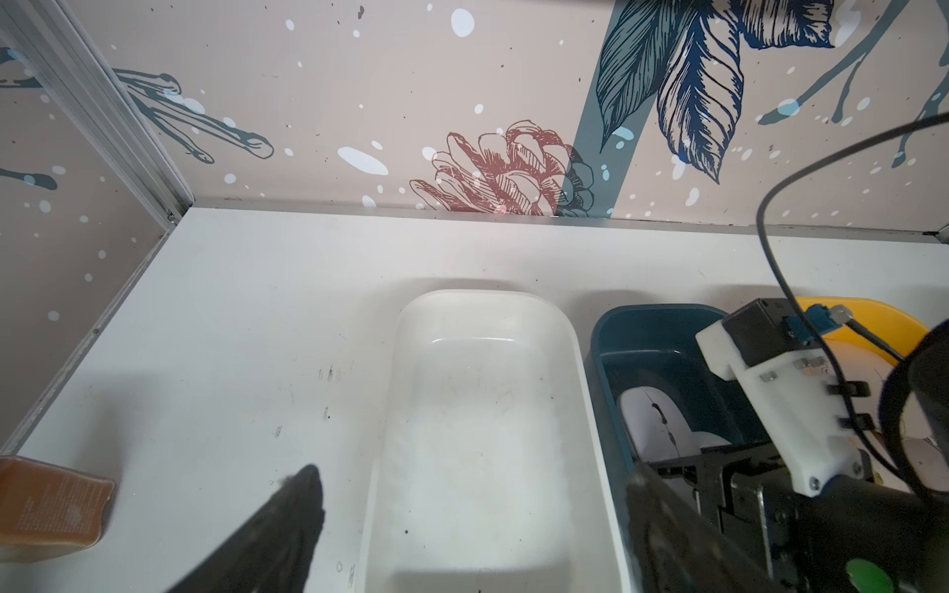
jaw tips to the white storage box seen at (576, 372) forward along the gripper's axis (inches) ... 6.1
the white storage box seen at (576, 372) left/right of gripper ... right
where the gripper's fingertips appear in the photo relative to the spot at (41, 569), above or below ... above
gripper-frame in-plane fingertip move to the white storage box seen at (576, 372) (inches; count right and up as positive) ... 3.4, -3.7
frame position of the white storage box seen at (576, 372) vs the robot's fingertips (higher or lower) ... higher
